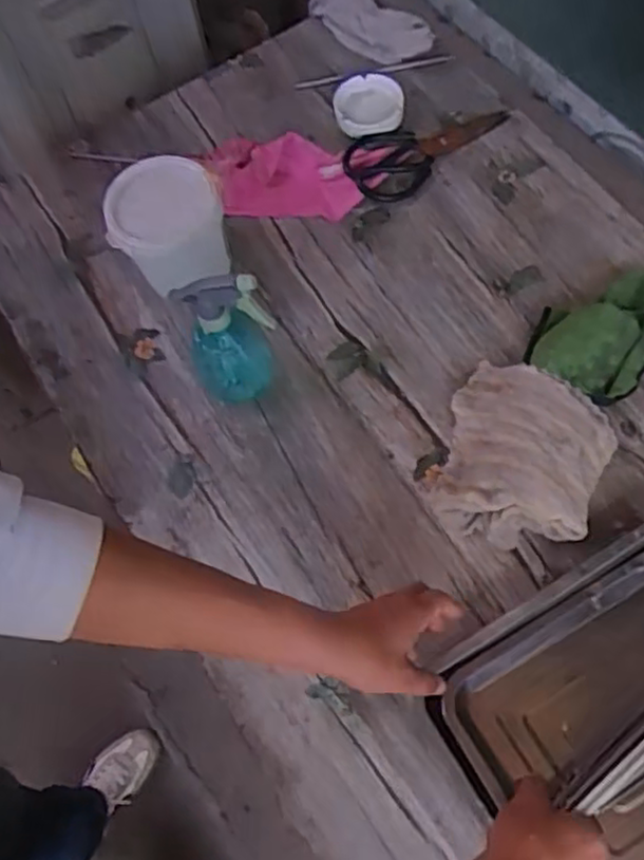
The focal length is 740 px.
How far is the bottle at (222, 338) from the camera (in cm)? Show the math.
Edge pixels: (210, 277), (254, 399)
Actual size ≈ 12.9 cm
Apparent size = √((254 − 210)² + (399 − 277)²) = 130 px
Depth = focal length × actual size / apparent size = 740 × 12.9 / 130 = 73.4 cm
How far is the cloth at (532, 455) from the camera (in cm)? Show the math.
Edge pixels: (549, 374), (493, 546)
Actual size ≈ 18.1 cm
Apparent size = √((549 − 493)² + (546 − 374)²) = 181 px
Depth = focal length × actual size / apparent size = 740 × 18.1 / 181 = 74.0 cm
